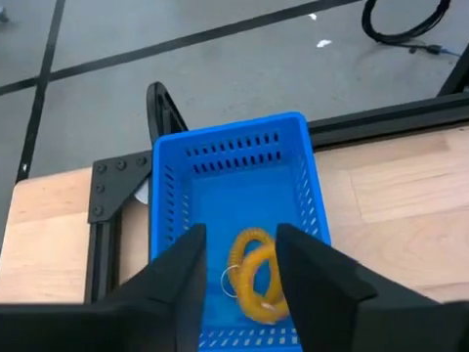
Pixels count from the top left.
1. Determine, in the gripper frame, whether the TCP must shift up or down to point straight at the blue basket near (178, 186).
down
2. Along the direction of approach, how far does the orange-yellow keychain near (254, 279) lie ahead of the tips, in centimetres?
roughly 9.8 cm
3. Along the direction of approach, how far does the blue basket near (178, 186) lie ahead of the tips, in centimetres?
roughly 14.1 cm
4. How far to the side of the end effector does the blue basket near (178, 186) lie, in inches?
left 1.4 in
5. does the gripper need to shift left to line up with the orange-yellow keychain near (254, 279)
no
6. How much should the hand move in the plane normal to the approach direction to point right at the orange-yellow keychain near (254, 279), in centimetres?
right 2.3 cm, then down 9.4 cm
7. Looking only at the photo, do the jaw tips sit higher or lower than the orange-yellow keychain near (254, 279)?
higher
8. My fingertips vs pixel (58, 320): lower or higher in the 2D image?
higher
